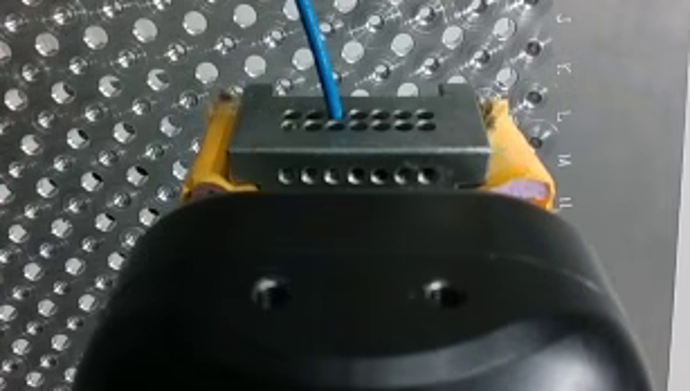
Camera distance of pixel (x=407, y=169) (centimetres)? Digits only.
12.0
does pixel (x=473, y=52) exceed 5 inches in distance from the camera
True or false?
true
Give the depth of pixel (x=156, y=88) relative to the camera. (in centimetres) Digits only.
27.6
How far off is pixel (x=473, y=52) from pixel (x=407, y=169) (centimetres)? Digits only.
16.5
